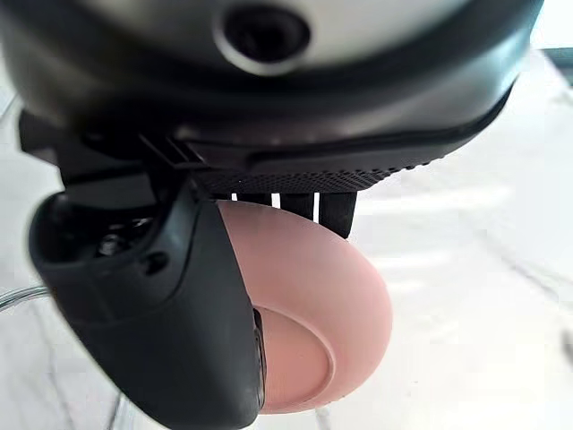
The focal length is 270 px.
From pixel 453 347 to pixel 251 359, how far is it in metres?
0.424

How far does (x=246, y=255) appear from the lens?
111 mm

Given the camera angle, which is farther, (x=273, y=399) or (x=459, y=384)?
(x=459, y=384)

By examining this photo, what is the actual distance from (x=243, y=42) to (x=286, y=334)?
0.126m

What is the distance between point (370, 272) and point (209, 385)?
88 mm

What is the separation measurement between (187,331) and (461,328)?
1.525 ft

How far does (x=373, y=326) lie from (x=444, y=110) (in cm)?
10.7

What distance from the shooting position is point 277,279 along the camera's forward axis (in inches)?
4.41

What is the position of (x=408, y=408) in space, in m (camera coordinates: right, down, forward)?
(0.165, 0.244, 0.357)

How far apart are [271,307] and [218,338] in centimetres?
5.0

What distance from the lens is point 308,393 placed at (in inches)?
6.01

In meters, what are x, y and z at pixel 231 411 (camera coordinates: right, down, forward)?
(-0.015, 0.052, 0.074)

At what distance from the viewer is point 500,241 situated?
45.8cm

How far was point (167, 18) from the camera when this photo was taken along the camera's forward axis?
0.126ft

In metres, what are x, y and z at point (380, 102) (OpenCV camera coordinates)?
(0.017, -0.022, 0.049)

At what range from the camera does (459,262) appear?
1.455 feet

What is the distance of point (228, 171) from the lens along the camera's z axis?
0.222 ft

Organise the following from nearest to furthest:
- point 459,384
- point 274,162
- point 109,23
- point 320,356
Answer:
point 109,23, point 274,162, point 320,356, point 459,384

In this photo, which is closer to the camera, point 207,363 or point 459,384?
point 207,363

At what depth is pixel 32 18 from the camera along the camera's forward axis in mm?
36

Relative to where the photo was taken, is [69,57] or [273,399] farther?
[273,399]

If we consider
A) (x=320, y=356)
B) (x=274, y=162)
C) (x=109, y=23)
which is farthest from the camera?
(x=320, y=356)

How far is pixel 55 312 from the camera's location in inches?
17.17
